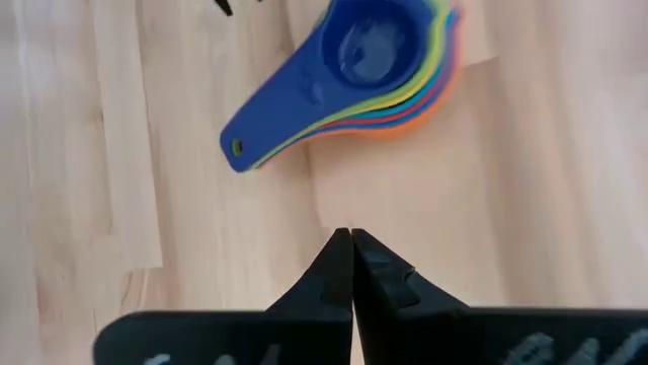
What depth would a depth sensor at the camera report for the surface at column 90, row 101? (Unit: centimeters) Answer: around 29.5 cm
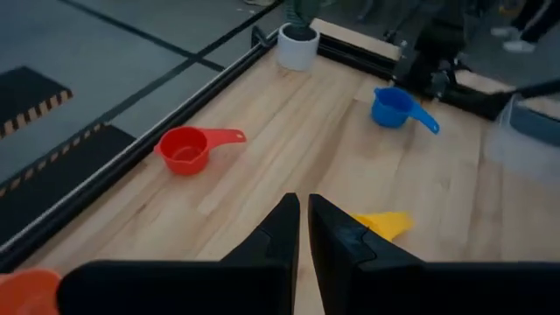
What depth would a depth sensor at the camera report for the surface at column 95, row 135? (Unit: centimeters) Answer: around 153.5 cm
